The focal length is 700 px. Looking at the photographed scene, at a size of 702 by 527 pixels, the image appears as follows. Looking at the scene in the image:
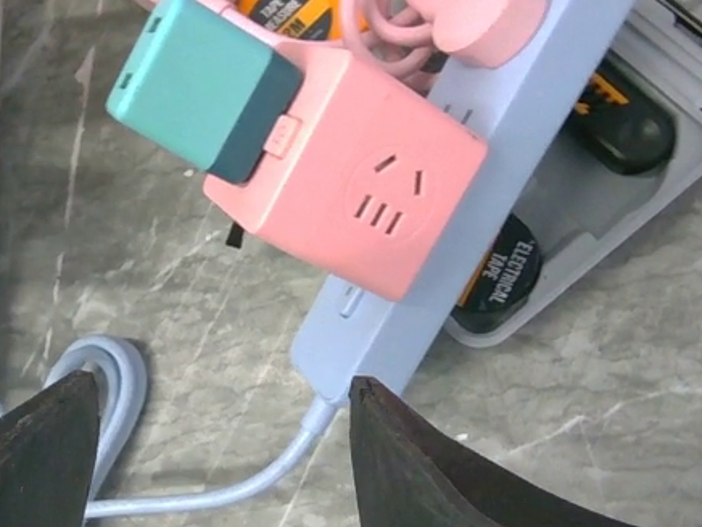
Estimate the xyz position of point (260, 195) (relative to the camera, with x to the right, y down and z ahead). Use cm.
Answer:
(-2.8, -2.0, 21.0)

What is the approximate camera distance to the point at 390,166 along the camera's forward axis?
0.701ft

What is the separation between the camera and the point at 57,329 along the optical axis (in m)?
0.347

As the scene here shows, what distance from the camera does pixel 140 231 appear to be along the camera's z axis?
0.346 meters

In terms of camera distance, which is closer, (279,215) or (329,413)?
(279,215)

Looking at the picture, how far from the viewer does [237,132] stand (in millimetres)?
207

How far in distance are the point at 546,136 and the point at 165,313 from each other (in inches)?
7.54

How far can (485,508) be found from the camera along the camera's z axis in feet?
0.258

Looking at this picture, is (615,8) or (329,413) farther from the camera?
(329,413)

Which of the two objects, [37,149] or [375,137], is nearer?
[375,137]

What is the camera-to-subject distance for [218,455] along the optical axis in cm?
31.6

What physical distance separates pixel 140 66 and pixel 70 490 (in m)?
0.123

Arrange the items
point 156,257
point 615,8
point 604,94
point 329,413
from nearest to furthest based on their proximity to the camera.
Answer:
point 615,8 < point 329,413 < point 604,94 < point 156,257

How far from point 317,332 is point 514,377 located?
0.285ft

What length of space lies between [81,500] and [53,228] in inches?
10.51

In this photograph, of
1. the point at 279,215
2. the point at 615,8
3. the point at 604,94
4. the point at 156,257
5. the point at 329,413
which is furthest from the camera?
the point at 156,257

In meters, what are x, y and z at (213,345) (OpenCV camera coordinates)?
(-0.066, 0.039, 0.327)

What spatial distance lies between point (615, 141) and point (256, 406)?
184mm

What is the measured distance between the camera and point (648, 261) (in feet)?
0.968

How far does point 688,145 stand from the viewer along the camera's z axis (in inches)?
11.01

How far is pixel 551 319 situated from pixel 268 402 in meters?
0.126

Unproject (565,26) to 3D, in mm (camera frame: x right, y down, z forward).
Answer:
(65, -73, 231)

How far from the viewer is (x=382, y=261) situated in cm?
22.5
